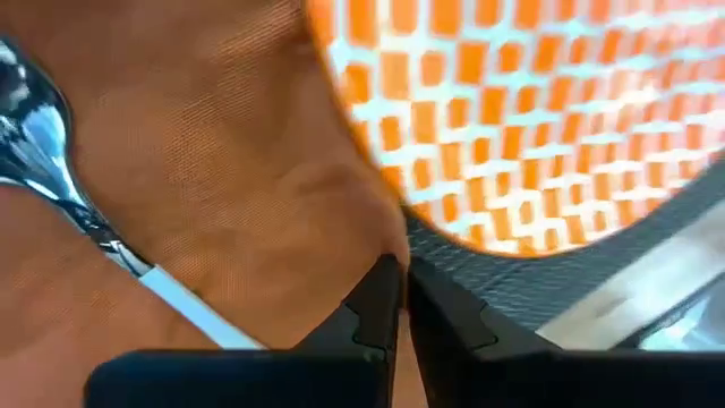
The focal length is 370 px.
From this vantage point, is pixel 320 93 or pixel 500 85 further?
pixel 500 85

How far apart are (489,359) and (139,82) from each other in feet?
0.272

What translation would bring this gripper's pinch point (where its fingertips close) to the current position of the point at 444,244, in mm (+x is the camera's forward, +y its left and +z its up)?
(36, -21, 4)

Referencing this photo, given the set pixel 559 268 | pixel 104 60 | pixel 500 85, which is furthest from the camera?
pixel 559 268

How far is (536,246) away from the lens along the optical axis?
13.0 centimetres

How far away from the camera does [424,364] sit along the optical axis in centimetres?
8.4

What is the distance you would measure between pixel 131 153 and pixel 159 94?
1.4 centimetres

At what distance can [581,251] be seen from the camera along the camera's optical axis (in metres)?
0.189

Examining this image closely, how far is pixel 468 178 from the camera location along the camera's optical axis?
111mm

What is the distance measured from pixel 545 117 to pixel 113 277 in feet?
0.441

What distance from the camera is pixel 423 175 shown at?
0.099m

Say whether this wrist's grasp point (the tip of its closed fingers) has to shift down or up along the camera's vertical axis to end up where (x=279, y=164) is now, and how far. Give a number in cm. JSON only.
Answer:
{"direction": "up", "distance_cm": 3.0}

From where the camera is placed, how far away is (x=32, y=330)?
8.9cm

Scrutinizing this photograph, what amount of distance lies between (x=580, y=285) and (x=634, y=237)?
0.041 m

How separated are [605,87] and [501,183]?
0.051 metres

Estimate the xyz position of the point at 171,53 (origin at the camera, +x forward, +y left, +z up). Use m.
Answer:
(0.075, 0.040, 0.032)

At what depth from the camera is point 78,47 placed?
0.226 feet

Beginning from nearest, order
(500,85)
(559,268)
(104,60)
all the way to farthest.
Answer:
(104,60), (500,85), (559,268)

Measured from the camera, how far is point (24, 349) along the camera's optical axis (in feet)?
0.298

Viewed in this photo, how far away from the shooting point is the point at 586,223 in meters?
0.141

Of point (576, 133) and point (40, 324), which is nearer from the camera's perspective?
point (40, 324)

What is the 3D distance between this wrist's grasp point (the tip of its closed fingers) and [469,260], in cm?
5.8

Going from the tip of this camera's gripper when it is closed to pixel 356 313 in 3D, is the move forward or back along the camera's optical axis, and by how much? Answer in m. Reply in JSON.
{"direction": "back", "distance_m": 0.042}

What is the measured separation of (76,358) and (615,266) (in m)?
0.252

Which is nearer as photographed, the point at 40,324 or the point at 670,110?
the point at 40,324

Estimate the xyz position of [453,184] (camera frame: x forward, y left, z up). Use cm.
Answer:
(10.7, -2.6, 0.7)

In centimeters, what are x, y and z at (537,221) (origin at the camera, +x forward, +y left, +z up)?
(13.0, -6.1, -0.5)
